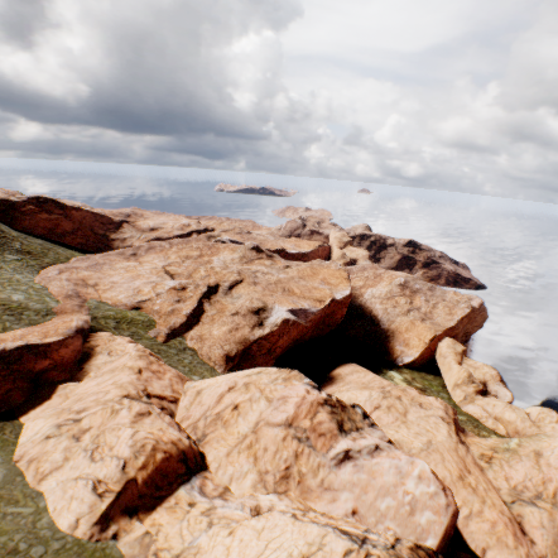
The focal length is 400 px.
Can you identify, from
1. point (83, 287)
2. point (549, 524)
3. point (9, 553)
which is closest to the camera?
point (9, 553)

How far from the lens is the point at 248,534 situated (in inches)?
600

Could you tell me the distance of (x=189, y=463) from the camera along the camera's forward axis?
21.8 metres

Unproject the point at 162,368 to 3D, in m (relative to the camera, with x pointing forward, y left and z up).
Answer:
(31.26, 8.61, -6.75)

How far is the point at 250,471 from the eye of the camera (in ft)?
72.7

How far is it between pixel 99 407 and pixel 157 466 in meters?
6.43

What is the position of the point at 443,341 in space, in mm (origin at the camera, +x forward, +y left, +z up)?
(55000, -23386, -8922)

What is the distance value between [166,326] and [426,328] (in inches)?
1421

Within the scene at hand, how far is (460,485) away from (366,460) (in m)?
8.65

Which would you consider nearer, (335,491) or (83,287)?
(335,491)

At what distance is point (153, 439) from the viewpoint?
21.0 meters

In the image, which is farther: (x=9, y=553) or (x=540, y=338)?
(x=540, y=338)

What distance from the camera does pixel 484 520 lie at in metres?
23.7

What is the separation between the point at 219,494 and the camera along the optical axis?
2051 cm

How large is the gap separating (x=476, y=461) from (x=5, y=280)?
1875 inches

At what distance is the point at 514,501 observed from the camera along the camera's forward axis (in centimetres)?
2627

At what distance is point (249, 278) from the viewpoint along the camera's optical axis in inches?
2087

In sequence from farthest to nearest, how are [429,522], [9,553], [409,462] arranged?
[409,462] > [429,522] > [9,553]

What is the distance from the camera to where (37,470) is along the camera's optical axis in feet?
67.2

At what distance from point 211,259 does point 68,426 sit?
1786 inches

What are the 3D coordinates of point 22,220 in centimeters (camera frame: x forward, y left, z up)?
(6538, 3860, 879)

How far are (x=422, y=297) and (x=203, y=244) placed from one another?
3905cm
